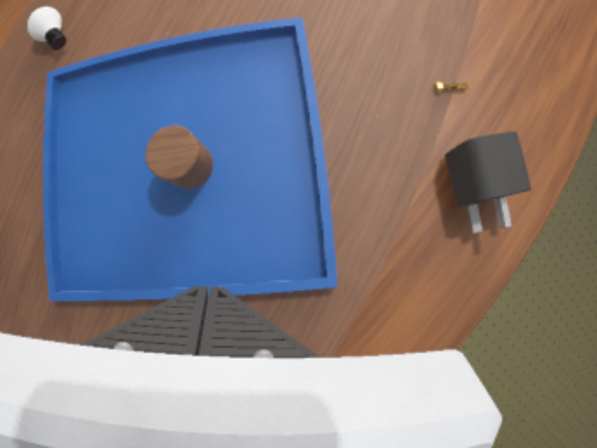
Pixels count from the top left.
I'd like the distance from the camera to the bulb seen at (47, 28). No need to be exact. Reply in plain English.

21 cm or so.

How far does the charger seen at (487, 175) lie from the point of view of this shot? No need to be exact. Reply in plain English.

18 cm.

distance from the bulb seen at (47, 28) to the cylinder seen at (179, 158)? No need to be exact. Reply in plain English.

I get 17 cm.

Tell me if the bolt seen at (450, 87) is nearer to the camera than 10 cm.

No

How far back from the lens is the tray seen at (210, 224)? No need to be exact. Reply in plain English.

It's about 22 cm away.

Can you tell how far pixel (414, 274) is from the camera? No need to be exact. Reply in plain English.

Estimated at 22 cm.

